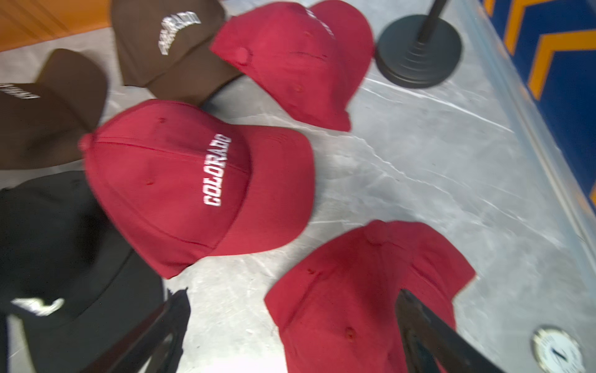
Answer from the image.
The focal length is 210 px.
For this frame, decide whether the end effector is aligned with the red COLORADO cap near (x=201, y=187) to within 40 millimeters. No
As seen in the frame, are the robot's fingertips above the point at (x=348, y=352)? Yes
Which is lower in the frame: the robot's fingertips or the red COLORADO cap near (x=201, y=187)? The robot's fingertips
